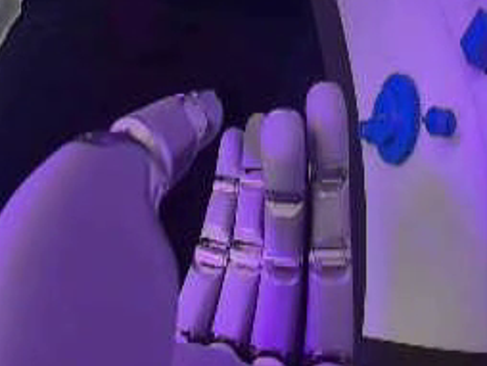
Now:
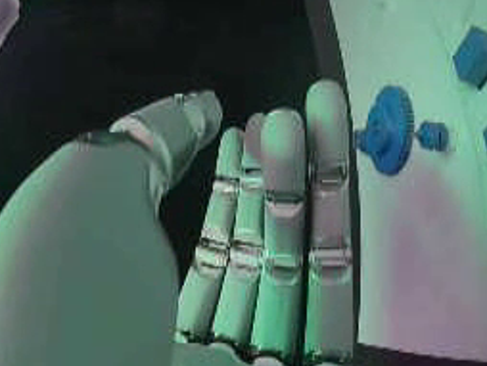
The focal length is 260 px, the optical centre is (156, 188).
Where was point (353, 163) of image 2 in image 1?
[357, 157]
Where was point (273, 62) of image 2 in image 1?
[276, 55]
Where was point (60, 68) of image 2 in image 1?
[62, 62]
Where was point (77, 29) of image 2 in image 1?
[80, 24]
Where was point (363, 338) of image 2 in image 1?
[367, 330]
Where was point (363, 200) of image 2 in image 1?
[368, 190]
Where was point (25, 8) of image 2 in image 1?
[28, 3]
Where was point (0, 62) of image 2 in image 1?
[3, 57]
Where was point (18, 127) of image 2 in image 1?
[20, 122]
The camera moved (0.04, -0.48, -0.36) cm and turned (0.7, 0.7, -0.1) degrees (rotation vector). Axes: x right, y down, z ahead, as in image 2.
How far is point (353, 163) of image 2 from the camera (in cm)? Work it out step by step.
In image 1: (357, 157)
Lens distortion: too large to triangulate
Depth by eye ≈ 24.3 cm
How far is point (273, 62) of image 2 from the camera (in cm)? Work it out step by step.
In image 1: (276, 55)
Lens distortion: too large to triangulate
Depth by eye ≈ 67.5 cm
